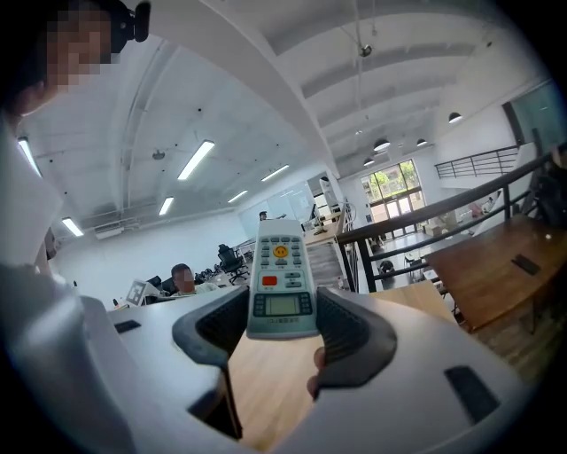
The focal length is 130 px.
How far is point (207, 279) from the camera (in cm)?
486.2
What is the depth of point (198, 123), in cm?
206.4
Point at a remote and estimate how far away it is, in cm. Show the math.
Position in the image: (282, 276)
Edge pixels: (251, 279), (313, 279)
Span in pixels = 313 - 251 = 62 px
True span ≈ 5.1 cm
Distance = focal length * true span / span in pixels = 130 * 5.1 / 62 = 10.7 cm
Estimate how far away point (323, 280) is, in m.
2.191
